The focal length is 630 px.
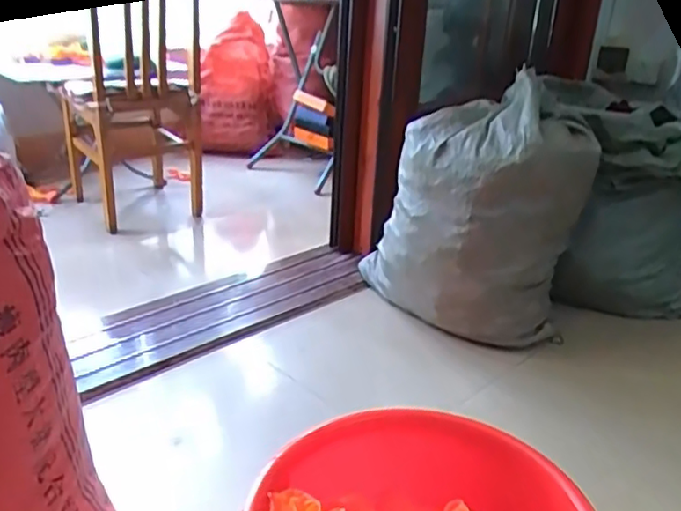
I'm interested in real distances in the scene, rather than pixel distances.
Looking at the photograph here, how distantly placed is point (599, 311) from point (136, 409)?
3.980ft

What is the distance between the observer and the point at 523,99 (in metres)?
1.460

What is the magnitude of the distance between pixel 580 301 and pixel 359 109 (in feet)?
2.627

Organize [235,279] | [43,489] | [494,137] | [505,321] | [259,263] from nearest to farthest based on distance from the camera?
[43,489] → [494,137] → [505,321] → [235,279] → [259,263]

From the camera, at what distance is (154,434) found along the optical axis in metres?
1.509

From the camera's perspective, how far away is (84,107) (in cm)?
169.8

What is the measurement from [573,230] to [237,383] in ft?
3.025

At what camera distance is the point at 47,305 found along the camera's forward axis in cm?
69.1

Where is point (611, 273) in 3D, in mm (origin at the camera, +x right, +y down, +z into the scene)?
(706, 47, 1643)

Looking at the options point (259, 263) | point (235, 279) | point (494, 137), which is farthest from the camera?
point (259, 263)

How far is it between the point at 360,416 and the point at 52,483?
0.365m

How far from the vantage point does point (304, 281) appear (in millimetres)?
1872

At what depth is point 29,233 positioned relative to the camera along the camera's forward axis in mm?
652

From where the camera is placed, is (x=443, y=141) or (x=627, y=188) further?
(x=627, y=188)

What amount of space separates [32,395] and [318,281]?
4.073 ft

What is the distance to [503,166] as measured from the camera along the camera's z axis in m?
1.387

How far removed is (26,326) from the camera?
645 millimetres

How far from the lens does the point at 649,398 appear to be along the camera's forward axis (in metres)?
1.377

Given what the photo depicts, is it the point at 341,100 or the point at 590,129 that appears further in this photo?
the point at 341,100

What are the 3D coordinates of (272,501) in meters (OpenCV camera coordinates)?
(-0.067, 0.240, 0.614)

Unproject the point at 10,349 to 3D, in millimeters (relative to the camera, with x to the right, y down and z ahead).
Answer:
(-329, 94, 630)

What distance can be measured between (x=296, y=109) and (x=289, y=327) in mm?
1361
